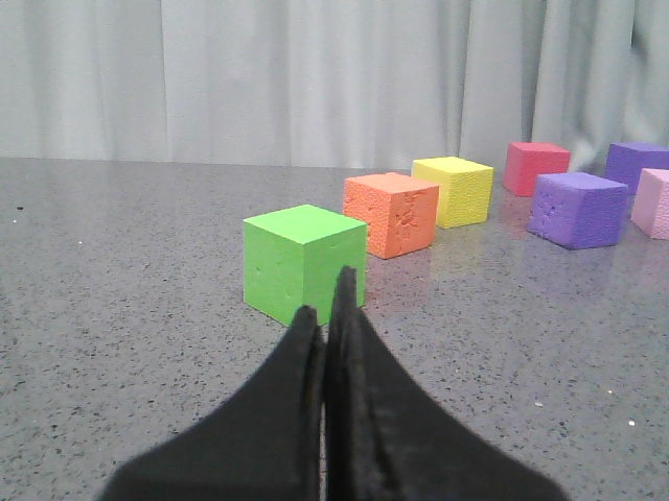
Which is more close to camera, pixel x=549, y=367 or pixel x=81, y=63? Pixel x=549, y=367.
Estimate the camera's range to pixel x=626, y=404. Roughly 270 millimetres.
quick q: pixel x=46, y=481 under 100 millimetres from the cam? No.
